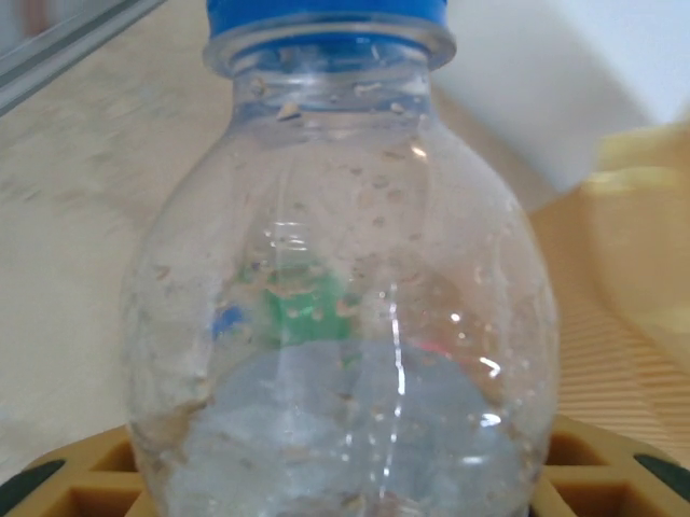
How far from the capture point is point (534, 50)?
0.550m

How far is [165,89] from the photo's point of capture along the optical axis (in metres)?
0.390

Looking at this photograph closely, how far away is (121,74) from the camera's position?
37.4 centimetres

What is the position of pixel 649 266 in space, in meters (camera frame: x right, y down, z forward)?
(0.175, 0.006, 0.236)

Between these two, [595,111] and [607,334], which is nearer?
[607,334]

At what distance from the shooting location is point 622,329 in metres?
0.260

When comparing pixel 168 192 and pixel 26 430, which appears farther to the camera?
pixel 168 192

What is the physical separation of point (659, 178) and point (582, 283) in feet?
0.267

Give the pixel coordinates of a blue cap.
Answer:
(328, 15)

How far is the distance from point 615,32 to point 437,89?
8.67 inches

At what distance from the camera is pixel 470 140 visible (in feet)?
1.981

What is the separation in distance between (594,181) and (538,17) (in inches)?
14.11

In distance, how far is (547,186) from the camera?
2.176 ft

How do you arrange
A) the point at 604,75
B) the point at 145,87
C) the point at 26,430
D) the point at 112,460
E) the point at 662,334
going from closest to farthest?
the point at 112,460 < the point at 662,334 < the point at 26,430 < the point at 145,87 < the point at 604,75

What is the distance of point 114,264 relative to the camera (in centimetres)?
31.7

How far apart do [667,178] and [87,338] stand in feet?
1.248

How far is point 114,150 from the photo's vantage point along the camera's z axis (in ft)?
1.141

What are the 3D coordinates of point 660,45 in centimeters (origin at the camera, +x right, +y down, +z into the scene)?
(37.8, -24.8, 49.2)
